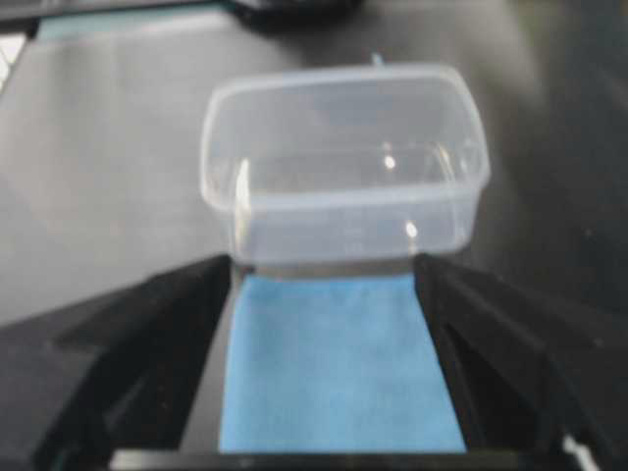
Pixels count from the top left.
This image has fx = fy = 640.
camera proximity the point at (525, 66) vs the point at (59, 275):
The point at (59, 275)
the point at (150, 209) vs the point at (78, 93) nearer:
The point at (150, 209)
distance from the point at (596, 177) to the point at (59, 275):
36.3cm
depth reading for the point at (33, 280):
39.8cm
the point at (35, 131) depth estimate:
48.3cm
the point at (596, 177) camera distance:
44.0cm
